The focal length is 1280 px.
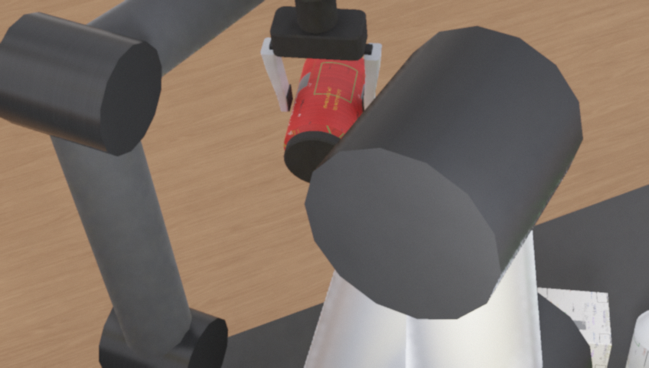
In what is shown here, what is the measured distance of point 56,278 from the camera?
2.342 metres

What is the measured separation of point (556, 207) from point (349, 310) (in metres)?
1.809

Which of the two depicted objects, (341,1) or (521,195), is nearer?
(521,195)

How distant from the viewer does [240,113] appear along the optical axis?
2.715 metres

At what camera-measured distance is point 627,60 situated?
2.860 metres

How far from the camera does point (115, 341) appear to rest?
1218 millimetres

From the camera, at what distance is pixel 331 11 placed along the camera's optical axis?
53.74 inches

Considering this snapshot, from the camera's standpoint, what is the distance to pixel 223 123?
2.687 metres

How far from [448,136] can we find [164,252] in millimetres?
531

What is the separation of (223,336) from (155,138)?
4.720 feet

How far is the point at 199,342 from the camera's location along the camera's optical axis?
1202mm

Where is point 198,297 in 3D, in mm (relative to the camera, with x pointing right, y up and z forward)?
(-227, -204, 2307)

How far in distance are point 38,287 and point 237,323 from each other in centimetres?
37.8

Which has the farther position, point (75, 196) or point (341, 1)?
point (341, 1)

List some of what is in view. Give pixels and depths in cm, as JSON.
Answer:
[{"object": "jar", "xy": [322, 112], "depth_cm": 144.8}]

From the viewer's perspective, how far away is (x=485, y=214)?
611 millimetres

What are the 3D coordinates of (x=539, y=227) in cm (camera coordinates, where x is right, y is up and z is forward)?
(25.8, -5.2, 153.2)

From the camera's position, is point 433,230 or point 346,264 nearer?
point 433,230
